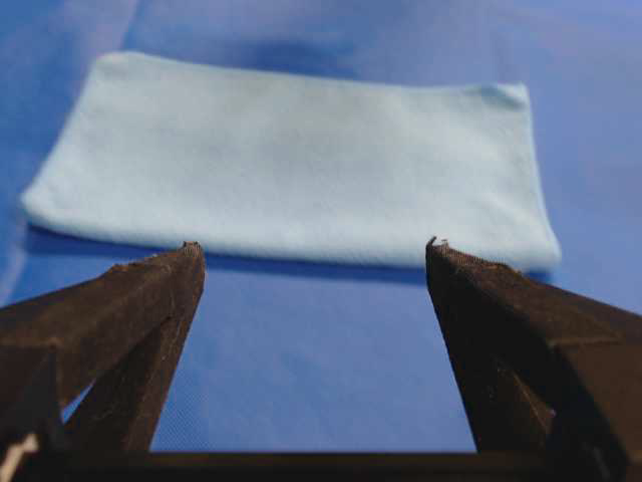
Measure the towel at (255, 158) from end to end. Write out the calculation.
True size ~ 28.2 cm
Endpoints: (57, 142), (540, 183)
Size in pixels = sqrt((540 - 57)**2 + (183 - 142)**2) = 485 px
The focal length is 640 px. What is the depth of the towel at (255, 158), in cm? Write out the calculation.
Depth = focal length * true size / size in pixels = 640 * 28.2 / 485 = 37.2 cm
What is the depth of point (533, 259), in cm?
33.6
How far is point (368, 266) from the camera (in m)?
0.34
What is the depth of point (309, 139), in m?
0.38
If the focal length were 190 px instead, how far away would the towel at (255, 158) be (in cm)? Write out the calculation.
Depth = focal length * true size / size in pixels = 190 * 28.2 / 485 = 11.0 cm
